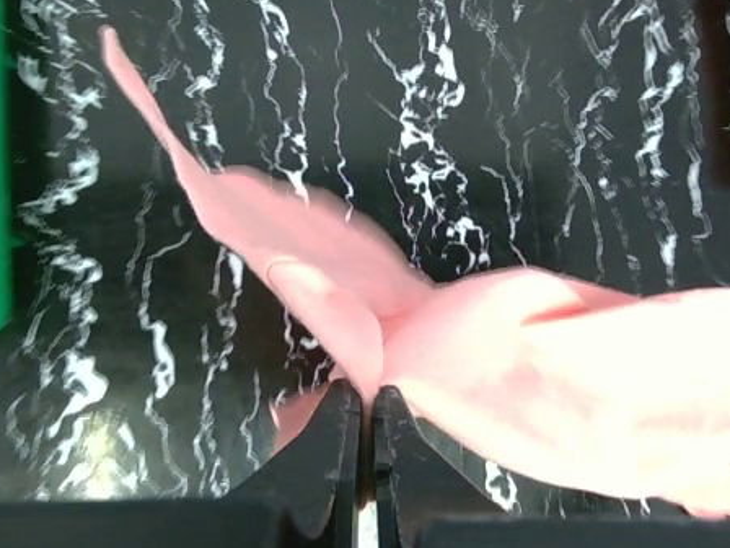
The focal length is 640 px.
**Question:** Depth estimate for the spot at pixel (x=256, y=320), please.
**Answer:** 18.3 inches

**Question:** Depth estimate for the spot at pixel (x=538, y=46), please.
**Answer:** 21.5 inches

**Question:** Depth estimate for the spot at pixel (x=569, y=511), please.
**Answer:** 19.6 inches

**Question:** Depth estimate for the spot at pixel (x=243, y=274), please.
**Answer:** 18.4 inches

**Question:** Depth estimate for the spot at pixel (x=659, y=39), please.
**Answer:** 22.7 inches

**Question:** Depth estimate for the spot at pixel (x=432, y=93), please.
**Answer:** 20.5 inches

